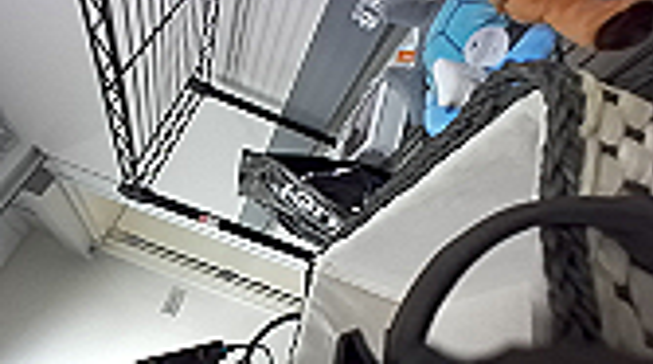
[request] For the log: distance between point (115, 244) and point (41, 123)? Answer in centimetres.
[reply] 171.8
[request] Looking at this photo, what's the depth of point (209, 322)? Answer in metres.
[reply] 2.865
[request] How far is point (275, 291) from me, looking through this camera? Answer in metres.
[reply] 3.053
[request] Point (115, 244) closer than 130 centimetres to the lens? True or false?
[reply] False.
